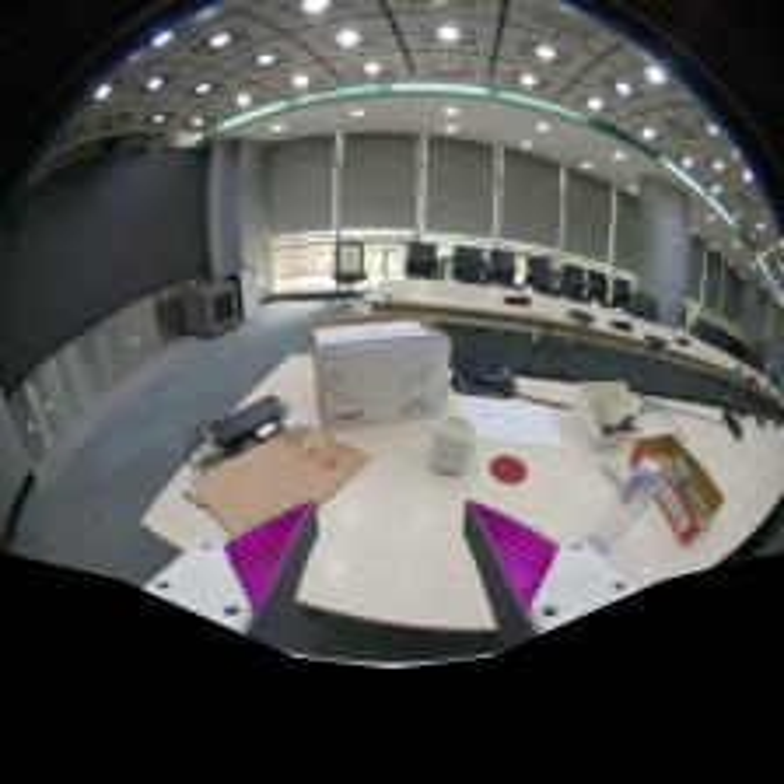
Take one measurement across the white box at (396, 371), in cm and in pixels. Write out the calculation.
Real size: about 30.5 cm
Opposite edges: (315, 380), (444, 367)
Apparent size = sqrt((444 - 315)^2 + (380 - 367)^2) = 130 px
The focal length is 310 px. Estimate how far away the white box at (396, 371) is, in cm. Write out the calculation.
Distance = focal length * real size / apparent size = 310 * 30.5 / 130 = 72.7 cm
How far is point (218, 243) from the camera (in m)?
3.547
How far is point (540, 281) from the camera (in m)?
4.727
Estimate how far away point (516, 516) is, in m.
0.524
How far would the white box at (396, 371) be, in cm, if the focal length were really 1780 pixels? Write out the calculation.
Distance = focal length * real size / apparent size = 1780 * 30.5 / 130 = 417.6 cm
